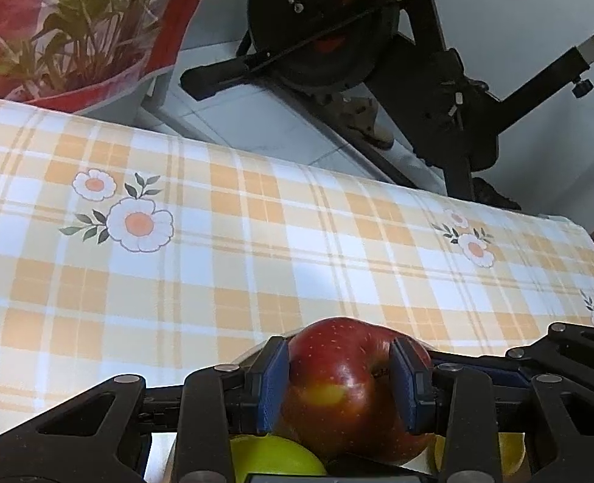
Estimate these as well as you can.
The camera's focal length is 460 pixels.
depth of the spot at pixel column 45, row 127 Roughly 26.1 cm.
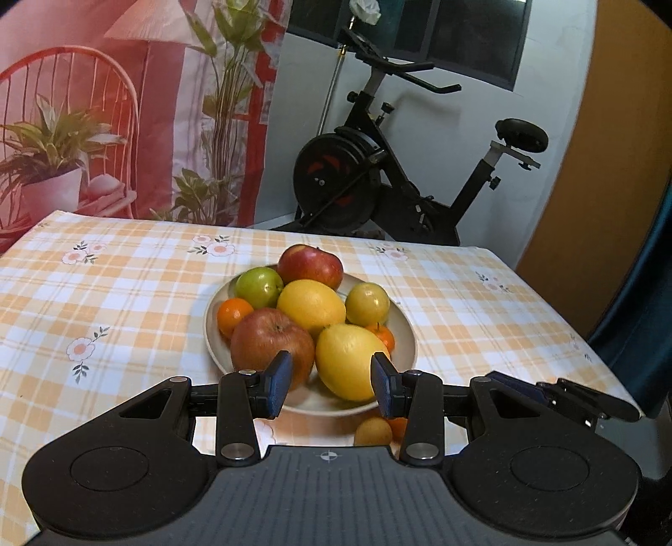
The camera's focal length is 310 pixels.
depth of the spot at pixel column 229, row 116 Roughly 76.9 cm.
